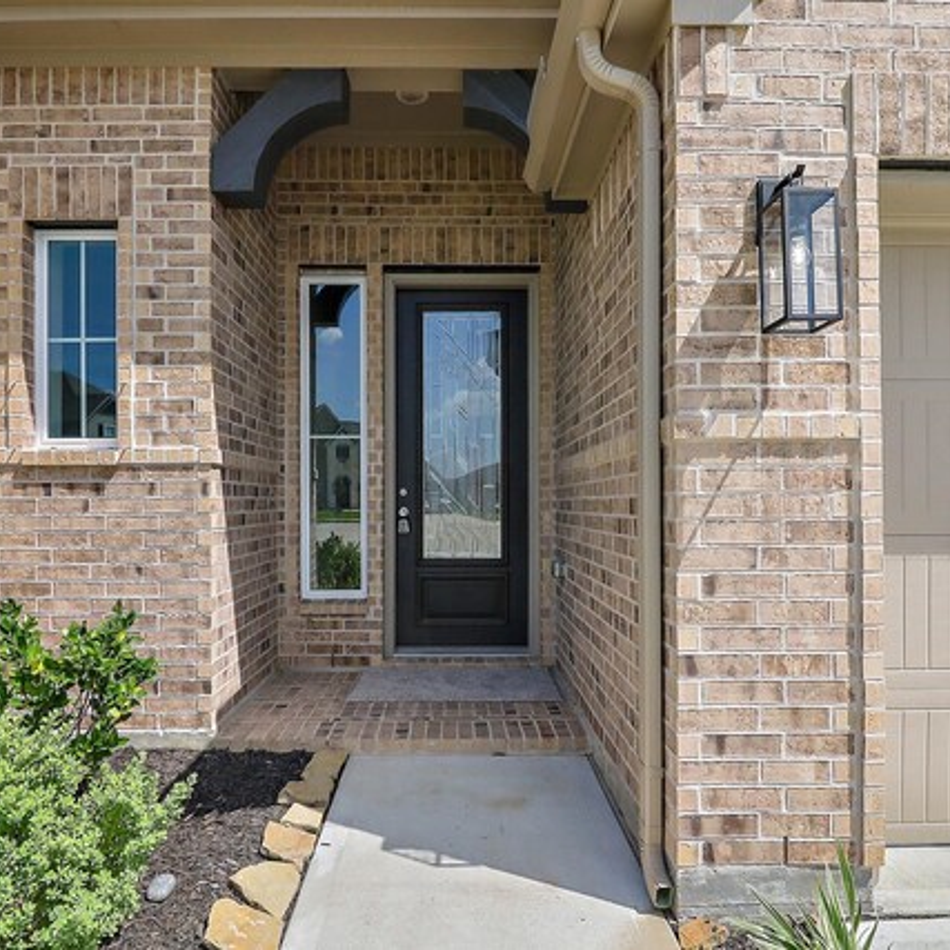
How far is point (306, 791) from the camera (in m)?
2.975
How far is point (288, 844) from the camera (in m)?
2.604
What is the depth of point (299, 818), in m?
2.775
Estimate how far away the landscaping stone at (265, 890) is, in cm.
236.5
